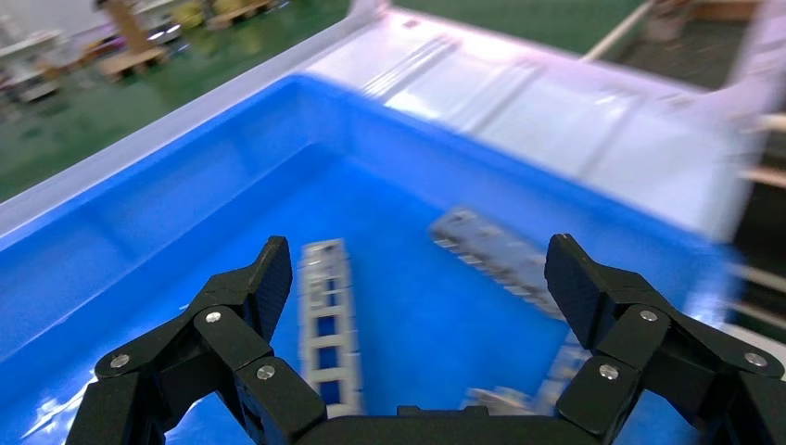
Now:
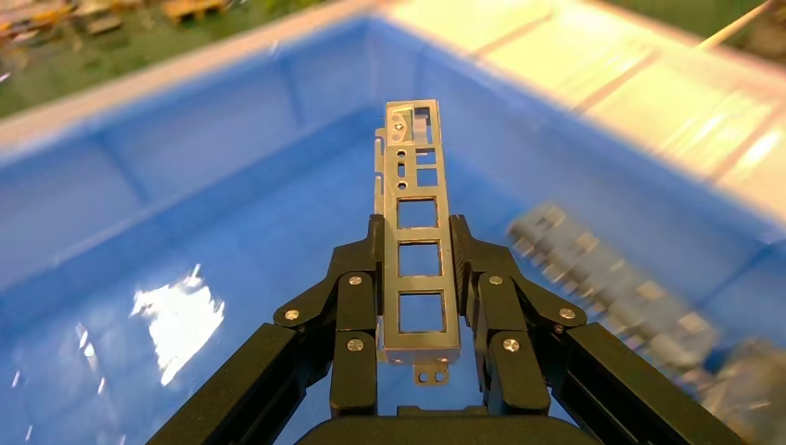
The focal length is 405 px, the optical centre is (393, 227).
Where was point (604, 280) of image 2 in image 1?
[506, 257]
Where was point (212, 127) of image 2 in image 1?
[179, 187]
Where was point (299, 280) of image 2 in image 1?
hidden
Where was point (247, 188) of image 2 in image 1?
[216, 233]
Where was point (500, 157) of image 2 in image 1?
[418, 175]
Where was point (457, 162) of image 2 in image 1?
[387, 184]
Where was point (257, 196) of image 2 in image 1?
[224, 238]
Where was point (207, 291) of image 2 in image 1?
hidden
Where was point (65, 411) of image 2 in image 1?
hidden
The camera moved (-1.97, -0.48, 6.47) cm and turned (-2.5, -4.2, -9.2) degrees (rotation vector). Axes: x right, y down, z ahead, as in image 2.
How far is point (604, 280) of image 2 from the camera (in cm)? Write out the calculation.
Match in image 1: (506, 257)
Lens distortion: small
With the camera's turn undone = (506, 257) rotated by (2.5, 4.2, 9.2) degrees = (533, 260)
Parallax in x = 533 - 604 = -71 px
Pixels from centre = 533 - 393 = 140 px
Depth = (focal length * move right - pixels from centre * move ahead) / parallax = (405 * (-1.97) - 140 * 6.47) / (-71) = (-797.85 - 905.8) / (-71) = -1703.65 / (-71) = 24.0 cm
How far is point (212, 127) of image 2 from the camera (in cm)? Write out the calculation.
Match in image 1: (179, 187)
Lens distortion: small
With the camera's turn undone = (179, 187) rotated by (2.5, 4.2, 9.2) degrees = (224, 140)
Parallax in y = 140 - 127 = 13 px
Pixels from centre = 140 - 227 = -87 px
Depth = (focal length * move down - pixels from centre * move ahead) / parallax = (405 * (-0.48) - (-87) * 6.47) / 13 = (-194.4 - (-562.89)) / 13 = 368.49 / 13 = 28.3 cm
